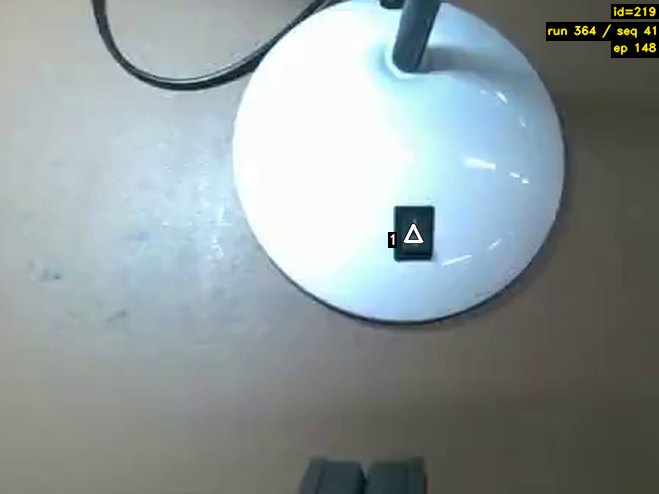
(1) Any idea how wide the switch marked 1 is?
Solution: 1.5cm
